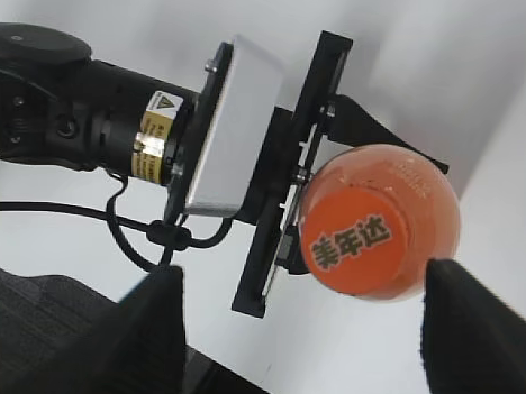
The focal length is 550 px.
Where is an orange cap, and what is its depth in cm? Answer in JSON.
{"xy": [354, 232], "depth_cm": 15.2}
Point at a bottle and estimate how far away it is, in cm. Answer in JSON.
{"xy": [379, 214], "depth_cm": 15.0}
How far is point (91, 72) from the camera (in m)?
0.294
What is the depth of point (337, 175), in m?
0.193
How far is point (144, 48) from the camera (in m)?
0.436
